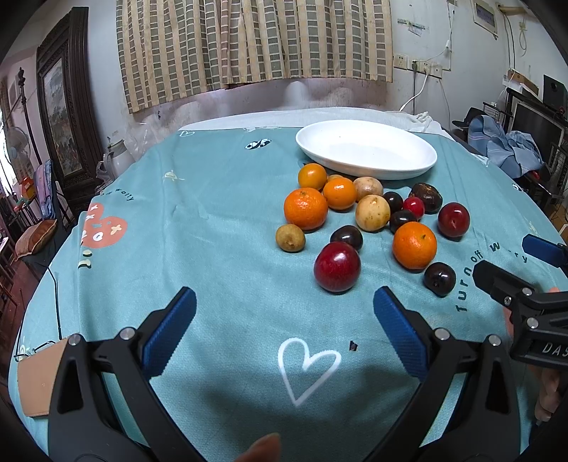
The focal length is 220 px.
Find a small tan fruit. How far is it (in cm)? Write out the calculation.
Location: (290, 239)
Opposite edges: (275, 238), (305, 238)
Size in the image = 305 - 275 = 30 px
True size ≈ 2.7 cm
Distance from the camera = focal length * true size / size in the image = 220 * 2.7 / 30 = 19.8 cm
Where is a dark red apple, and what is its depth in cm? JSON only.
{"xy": [338, 263], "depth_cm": 15.7}
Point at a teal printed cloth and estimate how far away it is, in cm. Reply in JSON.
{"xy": [263, 360], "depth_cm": 13.0}
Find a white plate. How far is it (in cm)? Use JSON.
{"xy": [358, 148], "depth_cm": 37.7}
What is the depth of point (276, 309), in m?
0.163
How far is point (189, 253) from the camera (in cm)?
20.7
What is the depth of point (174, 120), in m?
1.059
